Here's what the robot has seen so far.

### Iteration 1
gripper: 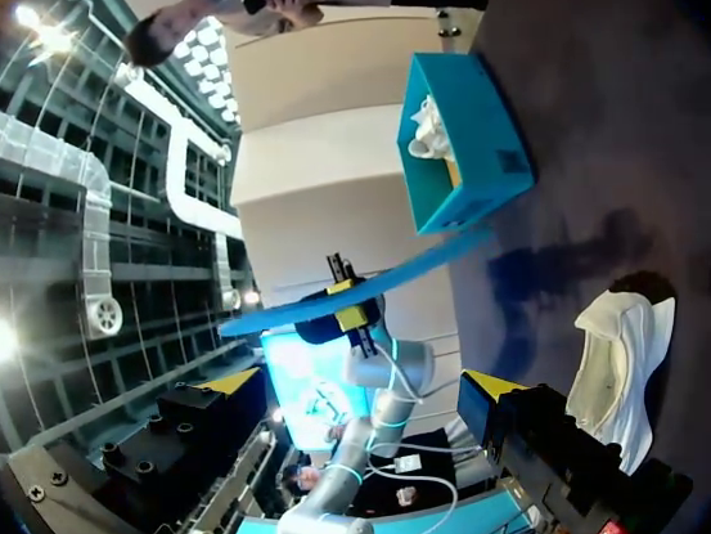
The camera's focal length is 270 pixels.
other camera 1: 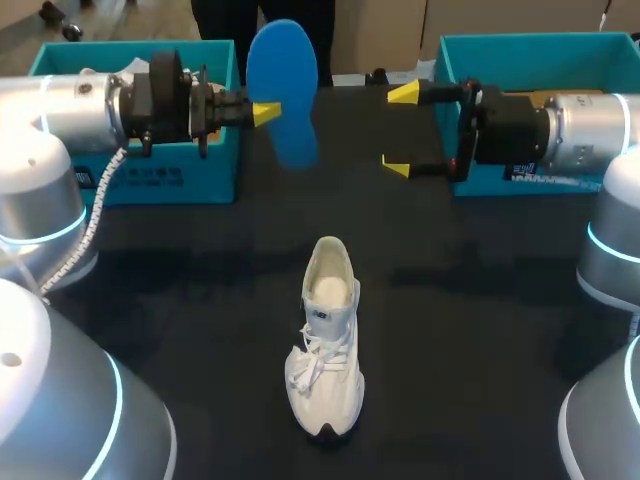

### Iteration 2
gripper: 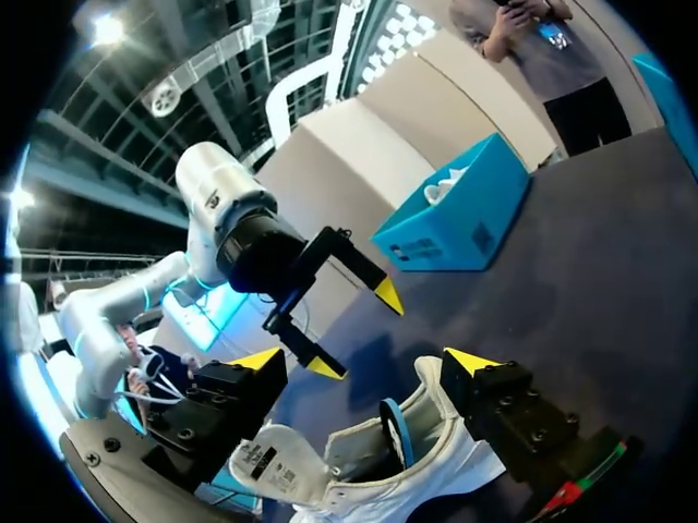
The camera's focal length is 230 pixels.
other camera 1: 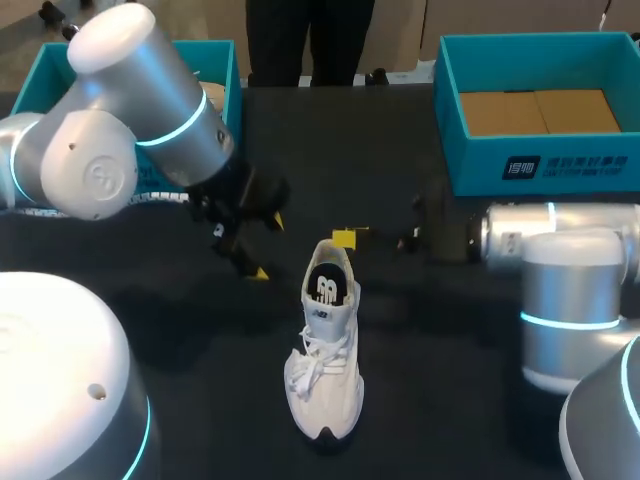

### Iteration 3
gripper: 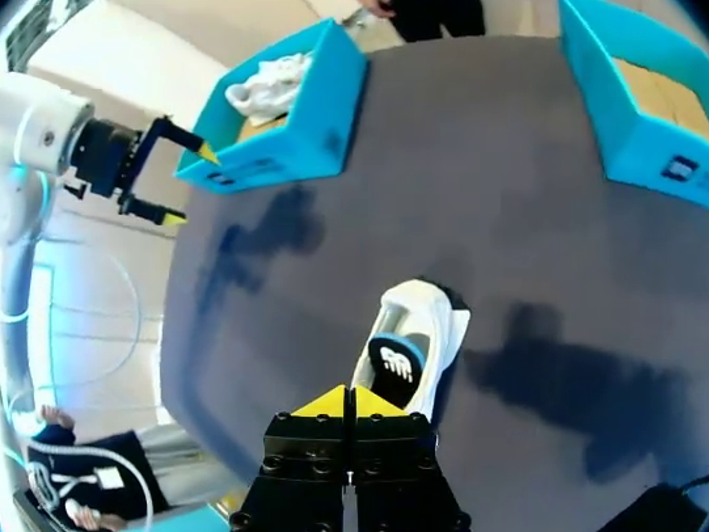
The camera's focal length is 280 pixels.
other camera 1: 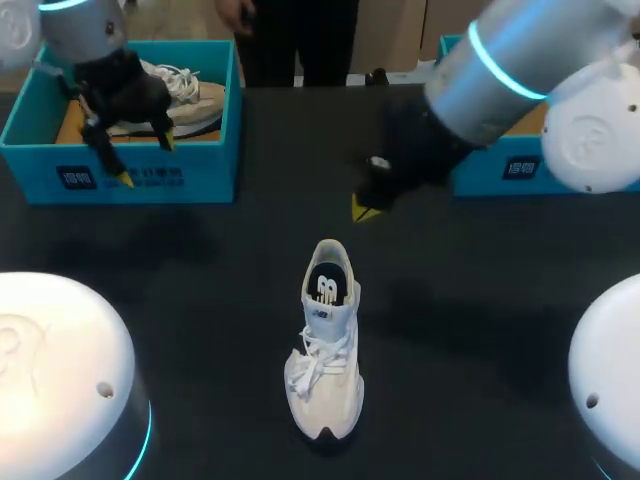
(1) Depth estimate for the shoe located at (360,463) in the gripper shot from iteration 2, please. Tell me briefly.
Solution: Around 0.5 ft.
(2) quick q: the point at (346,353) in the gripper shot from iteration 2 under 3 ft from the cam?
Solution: yes
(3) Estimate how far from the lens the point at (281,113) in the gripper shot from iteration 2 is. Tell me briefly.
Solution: Looks like 13.1 ft.
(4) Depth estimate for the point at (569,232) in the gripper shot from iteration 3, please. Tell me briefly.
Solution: That's 0.9 ft.
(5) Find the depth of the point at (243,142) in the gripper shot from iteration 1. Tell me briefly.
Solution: Close to 6.2 ft.
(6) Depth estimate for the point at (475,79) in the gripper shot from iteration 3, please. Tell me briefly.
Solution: The point at (475,79) in the gripper shot from iteration 3 sits about 1.2 ft away.
